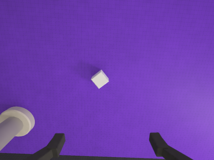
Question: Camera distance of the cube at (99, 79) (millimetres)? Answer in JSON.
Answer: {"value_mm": 263}

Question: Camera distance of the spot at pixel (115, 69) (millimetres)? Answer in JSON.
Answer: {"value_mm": 288}

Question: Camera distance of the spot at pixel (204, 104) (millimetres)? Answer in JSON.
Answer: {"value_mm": 318}

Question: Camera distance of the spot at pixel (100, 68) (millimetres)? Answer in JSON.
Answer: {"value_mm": 287}

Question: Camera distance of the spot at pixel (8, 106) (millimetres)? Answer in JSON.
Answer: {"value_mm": 315}

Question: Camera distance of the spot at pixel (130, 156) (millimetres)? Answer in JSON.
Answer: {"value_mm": 370}

